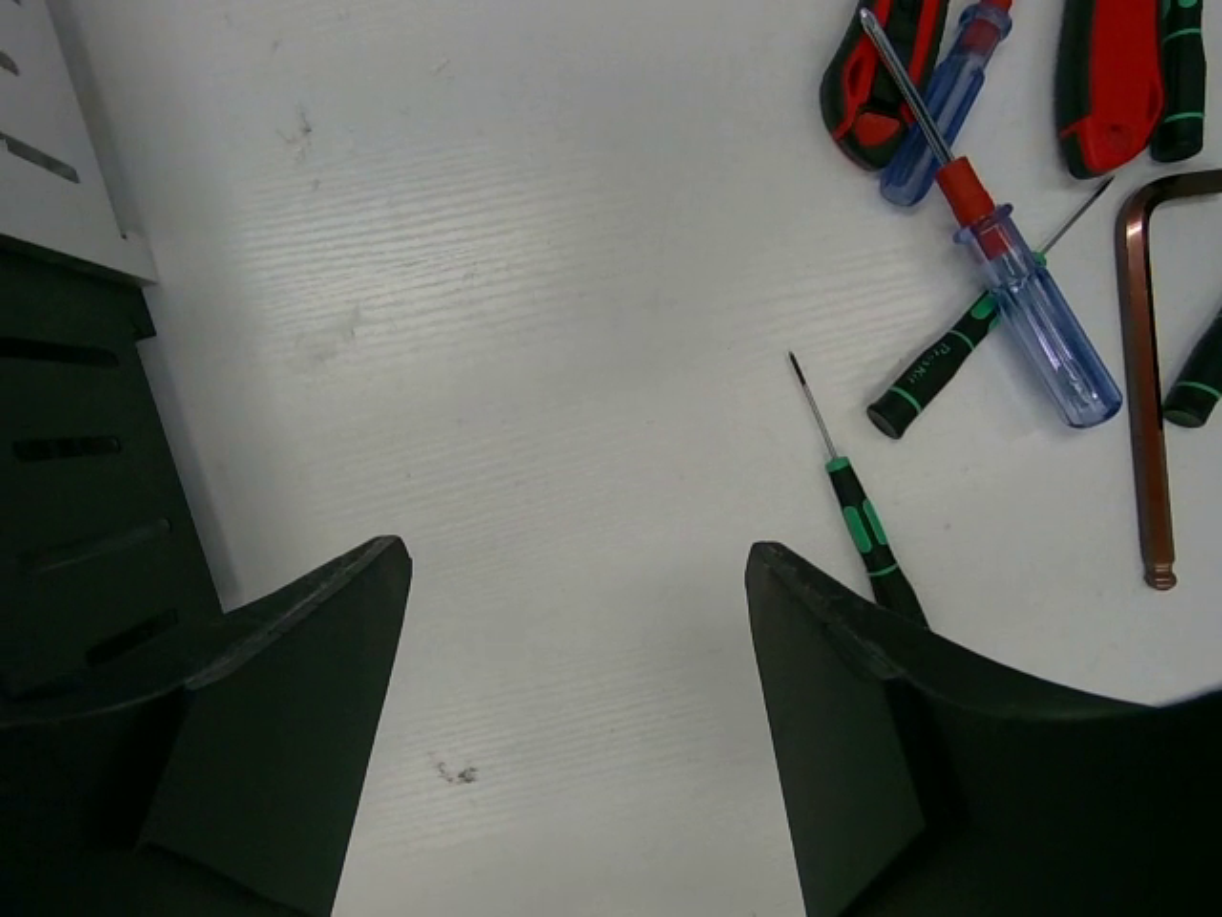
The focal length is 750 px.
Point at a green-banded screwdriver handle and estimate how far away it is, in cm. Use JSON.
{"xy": [905, 400], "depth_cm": 30.0}
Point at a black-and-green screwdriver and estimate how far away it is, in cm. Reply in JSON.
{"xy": [892, 591], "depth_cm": 30.9}
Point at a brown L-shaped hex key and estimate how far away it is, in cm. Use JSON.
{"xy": [1138, 209], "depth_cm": 30.9}
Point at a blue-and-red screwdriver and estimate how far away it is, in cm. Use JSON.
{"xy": [1051, 335], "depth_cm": 28.9}
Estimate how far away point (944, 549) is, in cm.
32.0
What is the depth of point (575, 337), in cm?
30.6
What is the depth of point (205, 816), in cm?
7.6
